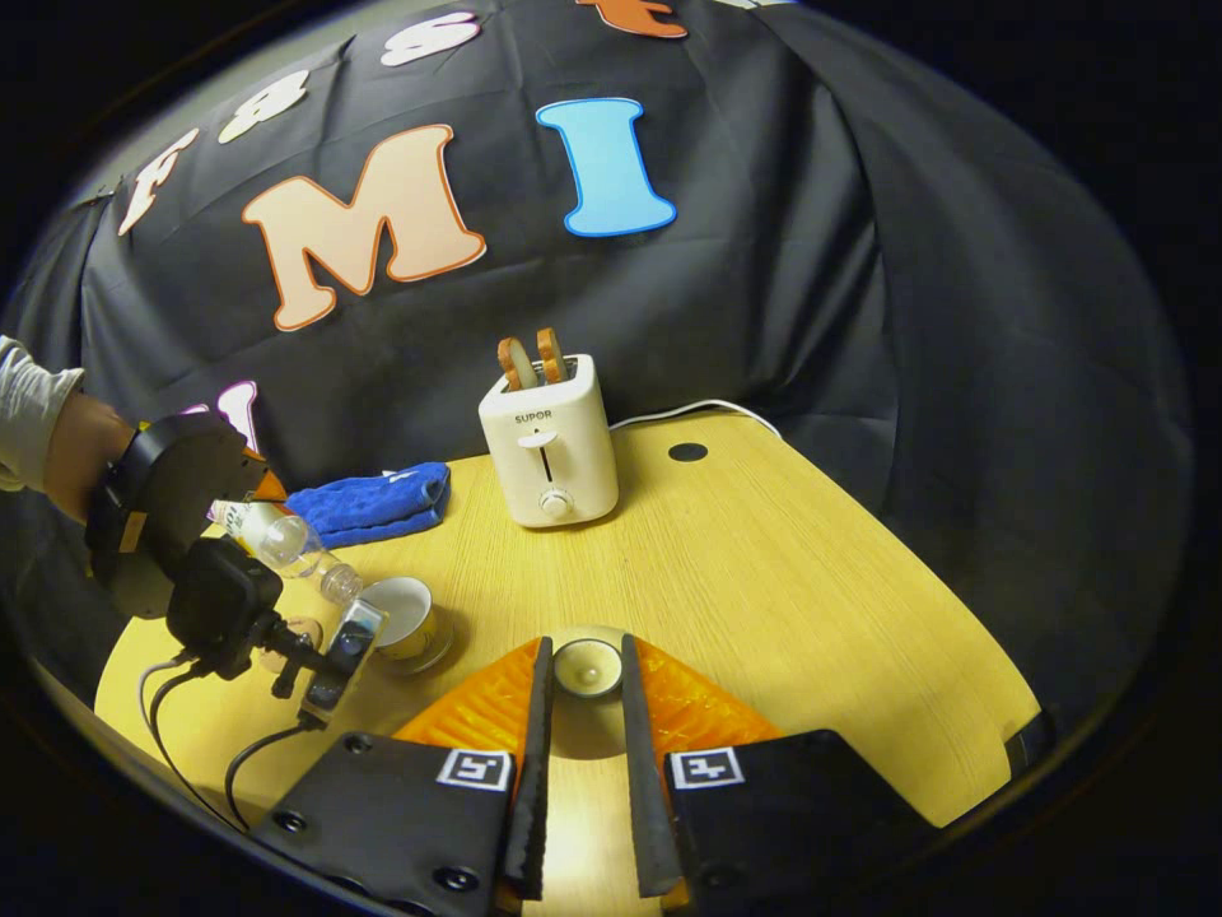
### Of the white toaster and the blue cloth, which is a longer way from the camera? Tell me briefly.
I'd go with the blue cloth.

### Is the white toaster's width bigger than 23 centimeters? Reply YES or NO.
NO

